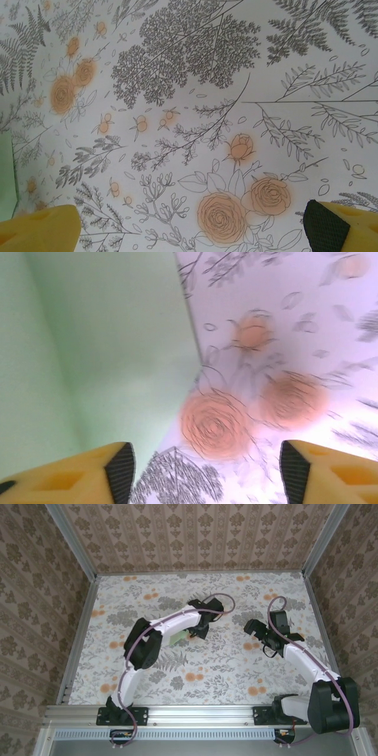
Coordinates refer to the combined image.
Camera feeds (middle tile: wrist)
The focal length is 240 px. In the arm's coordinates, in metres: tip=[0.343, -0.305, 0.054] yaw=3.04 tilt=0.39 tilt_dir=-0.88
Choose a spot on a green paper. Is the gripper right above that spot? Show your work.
Green paper: pixel (106, 336)
Where the gripper would land: (226, 414)
Offset right in the image ≈ -0.071 m
Offset up in the image ≈ 0.041 m
Image right, in the arm's axes = (cos(yaw), sin(yaw)) = (cos(3.04), sin(3.04)) = (-0.995, 0.101)
Image up, in the arm's axes = (-sin(yaw), cos(yaw)) = (-0.101, -0.995)
Move = offset right × image right + offset up × image up = -0.071 × (-0.995, 0.101) + 0.041 × (-0.101, -0.995) = (0.067, -0.048) m
New position = tip + move = (0.343, -0.305) + (0.067, -0.048) = (0.410, -0.353) m
Length of the move = √(0.067² + (-0.048)²) = 0.082 m
Lined up (within 0.02 m)? 0.082 ≥ 0.02, so no
